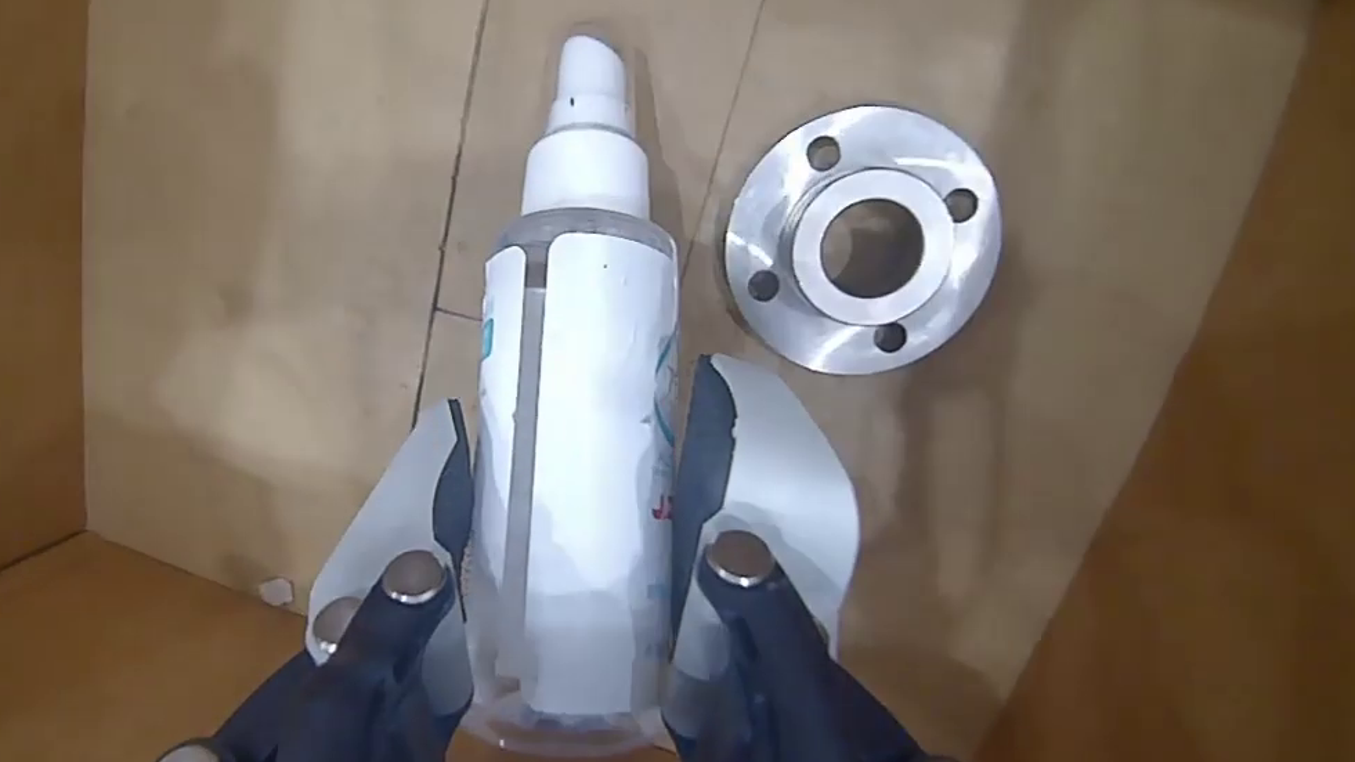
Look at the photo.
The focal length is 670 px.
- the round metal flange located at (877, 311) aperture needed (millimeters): 56
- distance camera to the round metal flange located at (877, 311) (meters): 0.139
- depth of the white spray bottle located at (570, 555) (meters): 0.107
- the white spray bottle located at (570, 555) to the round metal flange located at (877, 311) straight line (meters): 0.084
